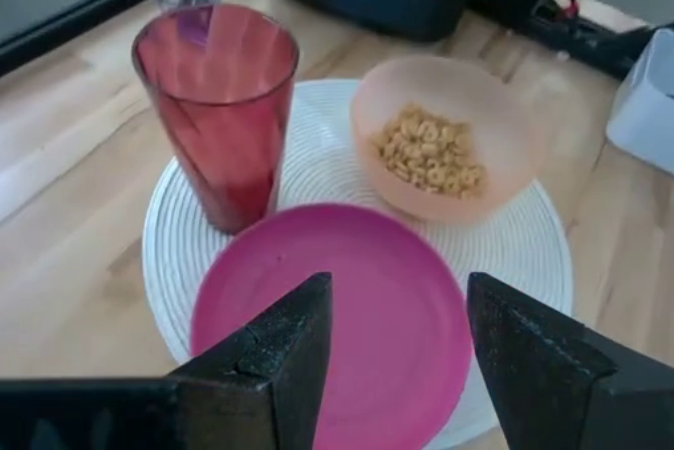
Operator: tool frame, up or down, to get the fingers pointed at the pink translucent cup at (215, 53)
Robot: up
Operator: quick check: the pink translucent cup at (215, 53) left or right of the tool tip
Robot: left
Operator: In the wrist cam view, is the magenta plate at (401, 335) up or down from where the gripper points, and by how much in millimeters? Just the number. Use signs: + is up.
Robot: -140
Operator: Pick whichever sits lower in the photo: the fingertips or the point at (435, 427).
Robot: the point at (435, 427)
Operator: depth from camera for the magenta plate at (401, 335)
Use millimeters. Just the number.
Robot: 324
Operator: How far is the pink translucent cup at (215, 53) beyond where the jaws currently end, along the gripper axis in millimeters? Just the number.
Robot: 200
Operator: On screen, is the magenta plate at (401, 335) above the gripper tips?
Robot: no
